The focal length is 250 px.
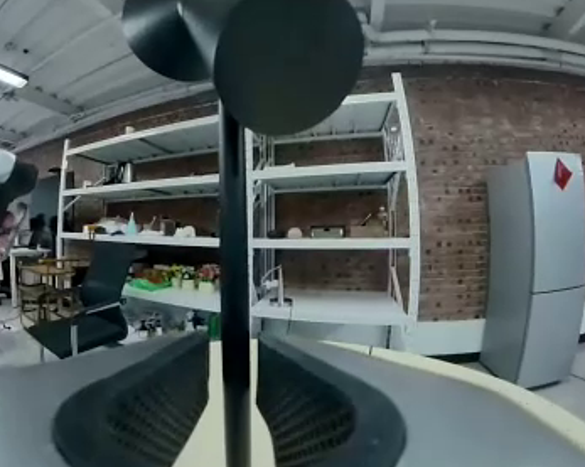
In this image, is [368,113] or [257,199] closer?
[368,113]

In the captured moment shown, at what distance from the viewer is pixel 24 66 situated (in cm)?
141.4

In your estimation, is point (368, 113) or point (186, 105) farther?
point (186, 105)

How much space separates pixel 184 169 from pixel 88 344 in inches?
68.03

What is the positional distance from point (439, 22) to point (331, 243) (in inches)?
87.32

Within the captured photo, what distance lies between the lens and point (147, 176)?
2.319 m

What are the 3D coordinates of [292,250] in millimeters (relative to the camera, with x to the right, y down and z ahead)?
(2, 141, 2144)

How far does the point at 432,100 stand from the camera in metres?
1.951

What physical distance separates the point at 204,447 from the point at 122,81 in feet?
11.048

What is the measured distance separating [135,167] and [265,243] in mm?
1913

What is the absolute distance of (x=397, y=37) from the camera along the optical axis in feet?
5.227

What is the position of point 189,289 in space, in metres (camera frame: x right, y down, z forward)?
(-0.787, 0.450, 1.860)

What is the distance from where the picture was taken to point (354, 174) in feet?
4.918

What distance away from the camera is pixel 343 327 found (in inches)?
78.95

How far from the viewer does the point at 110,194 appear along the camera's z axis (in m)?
1.911

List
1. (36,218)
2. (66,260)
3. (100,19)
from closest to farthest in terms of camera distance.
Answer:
(100,19) → (66,260) → (36,218)

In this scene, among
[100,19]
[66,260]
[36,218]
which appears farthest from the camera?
[36,218]

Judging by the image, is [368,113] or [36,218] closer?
[368,113]

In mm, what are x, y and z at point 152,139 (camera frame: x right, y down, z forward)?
(-1103, -763, 1745)

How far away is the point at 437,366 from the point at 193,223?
210.9 centimetres

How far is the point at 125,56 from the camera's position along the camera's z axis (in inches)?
72.07

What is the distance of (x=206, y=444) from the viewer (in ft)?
1.045

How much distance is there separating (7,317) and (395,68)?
16.372ft
